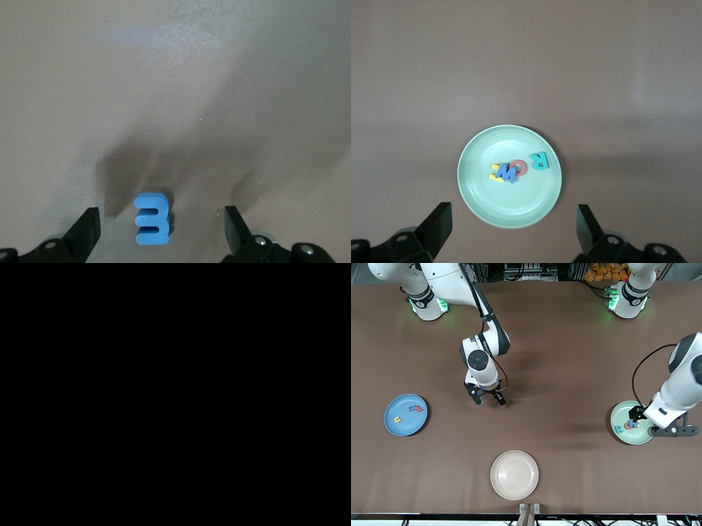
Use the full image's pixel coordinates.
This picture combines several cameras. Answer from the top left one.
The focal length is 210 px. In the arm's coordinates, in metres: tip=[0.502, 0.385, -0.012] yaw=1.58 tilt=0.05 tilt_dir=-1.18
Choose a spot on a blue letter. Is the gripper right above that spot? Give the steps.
Blue letter: at (152, 217)
Where the gripper would land: (162, 209)
Offset right in the picture ≈ -0.006 m
Offset up in the picture ≈ 0.001 m
Picture right, in the arm's axes = (cos(yaw), sin(yaw)) = (cos(1.58), sin(1.58)) = (-0.009, 1.000)
Picture up, in the arm's axes = (-sin(yaw), cos(yaw)) = (-1.000, -0.009)
Move = offset right · picture right + offset up · picture up = -0.006 · (-0.009, 1.000) + 0.001 · (-1.000, -0.009) = (-0.001, -0.006) m
New position = tip + move = (0.502, 0.385) + (-0.001, -0.006) = (0.501, 0.379) m
Distance to move = √((-0.001)² + (-0.006)²) = 0.006 m
Lined up (within 0.02 m)? 0.006 < 0.02, so yes
